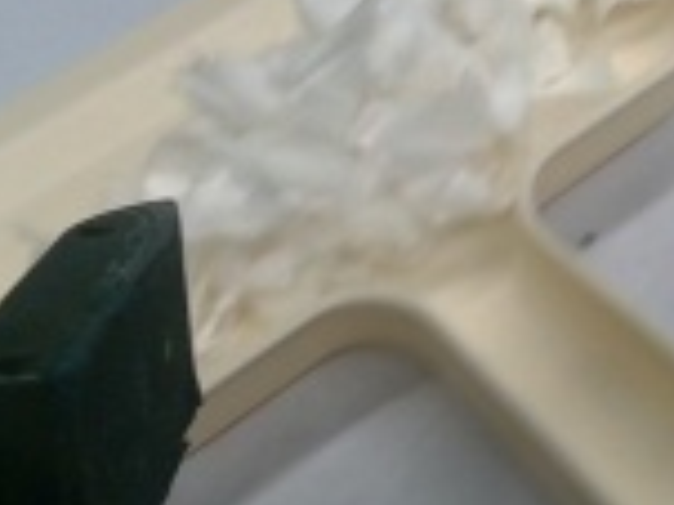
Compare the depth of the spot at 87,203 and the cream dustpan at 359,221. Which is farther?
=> That would be the spot at 87,203.
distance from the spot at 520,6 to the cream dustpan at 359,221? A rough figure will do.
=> Looks like 6cm.
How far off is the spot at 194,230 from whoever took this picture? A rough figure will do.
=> Around 17cm.
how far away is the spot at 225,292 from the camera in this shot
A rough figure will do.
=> About 17cm from the camera.
